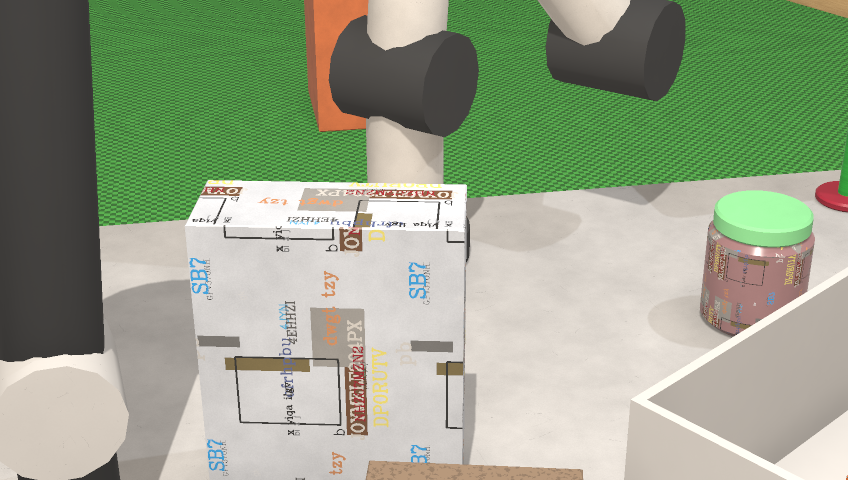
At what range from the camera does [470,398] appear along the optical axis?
2.960 feet

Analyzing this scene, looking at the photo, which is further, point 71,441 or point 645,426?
point 645,426

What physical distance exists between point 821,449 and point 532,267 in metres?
0.314

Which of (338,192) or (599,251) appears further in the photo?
(599,251)

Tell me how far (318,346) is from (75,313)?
163 mm

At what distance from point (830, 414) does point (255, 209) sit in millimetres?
417

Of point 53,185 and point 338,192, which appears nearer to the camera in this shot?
point 53,185

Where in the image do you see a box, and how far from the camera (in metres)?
[328, 326], 0.736 metres

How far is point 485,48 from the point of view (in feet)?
13.620

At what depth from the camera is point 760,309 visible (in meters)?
0.952

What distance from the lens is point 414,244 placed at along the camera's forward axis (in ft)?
2.329

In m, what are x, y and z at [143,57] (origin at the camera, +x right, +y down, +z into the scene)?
(-0.896, -0.583, 4.084)

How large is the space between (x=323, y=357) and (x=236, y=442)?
0.273ft

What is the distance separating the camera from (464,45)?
100.4 centimetres

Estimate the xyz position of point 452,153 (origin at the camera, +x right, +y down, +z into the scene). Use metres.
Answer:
(0.075, -0.228, 3.364)

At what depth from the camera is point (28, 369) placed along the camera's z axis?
24.38 inches

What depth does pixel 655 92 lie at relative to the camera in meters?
1.055

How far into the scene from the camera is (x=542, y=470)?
27.62 inches
